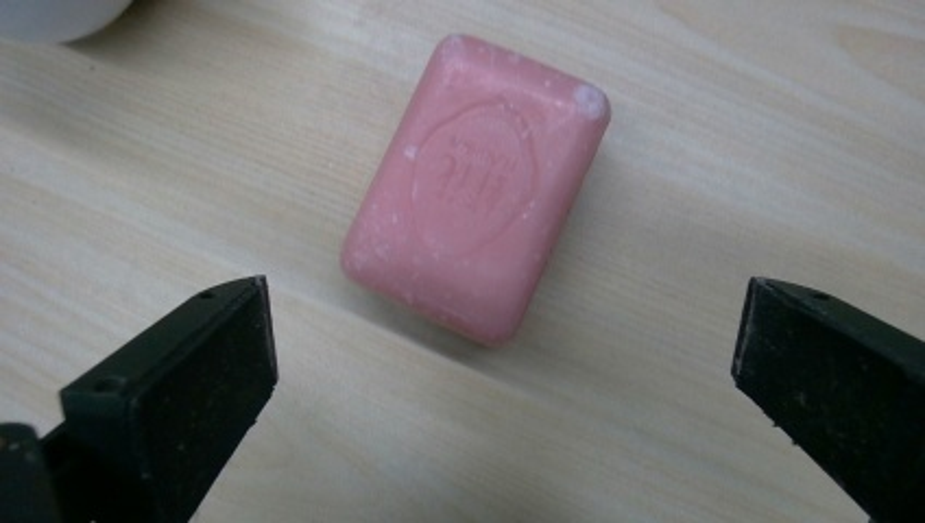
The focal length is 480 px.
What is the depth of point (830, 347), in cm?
7.1
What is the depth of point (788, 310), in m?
0.08
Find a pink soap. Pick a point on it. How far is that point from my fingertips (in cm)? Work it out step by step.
Where the fingertips would meet: pixel (499, 288), depth ~ 11.2 cm
Pink soap: pixel (496, 140), depth ~ 12.7 cm
Forward = object depth - fingertip depth = 12.7 - 11.2 = 1.5 cm
Right of the fingertips ~ 0.0 cm
Down from the fingertips ~ -3.9 cm
Distance = sqrt(forward**2 + right**2 + down**2) = sqrt(1.5**2 + 0.0**2 + (-3.9)**2) = 4.2 cm
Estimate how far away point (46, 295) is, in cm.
16.4
